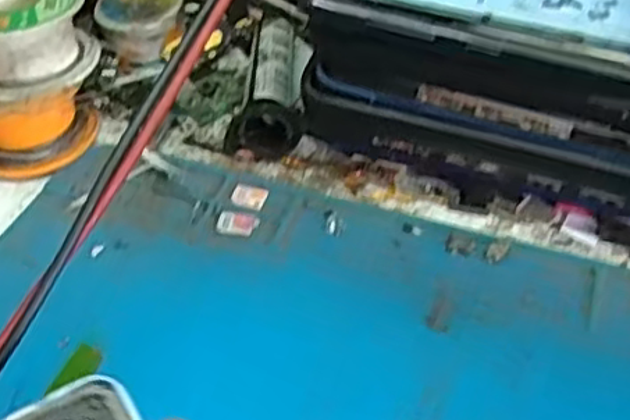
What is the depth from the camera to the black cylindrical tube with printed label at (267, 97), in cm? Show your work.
Opposite edges: (287, 19), (245, 159)
Real span across the line of sight: about 5.9 cm
Span in pixels = sqrt((287 - 245)^2 + (159 - 19)^2) = 146 px
Focal length: about 810 px
Depth = focal length * real span / span in pixels = 810 * 5.9 / 146 = 32.7 cm
